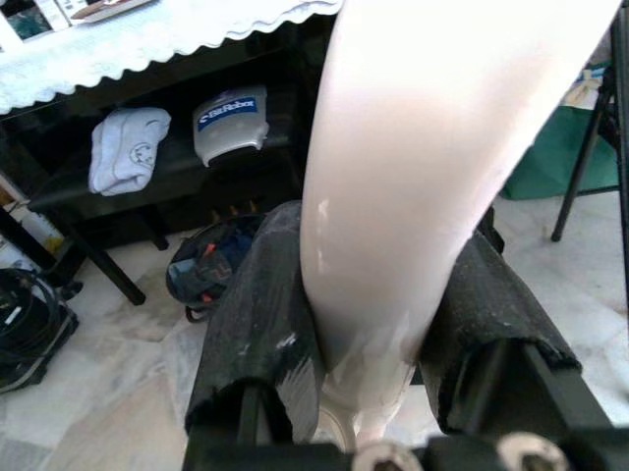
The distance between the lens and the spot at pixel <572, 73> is 0.063 m.
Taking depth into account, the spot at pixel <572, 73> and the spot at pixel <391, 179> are 0.032 m apart.
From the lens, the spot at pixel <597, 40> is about 0.061 m away.
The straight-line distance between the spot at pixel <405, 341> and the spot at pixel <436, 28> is 0.050 m.
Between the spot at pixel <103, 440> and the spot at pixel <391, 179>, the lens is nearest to the spot at pixel <391, 179>.
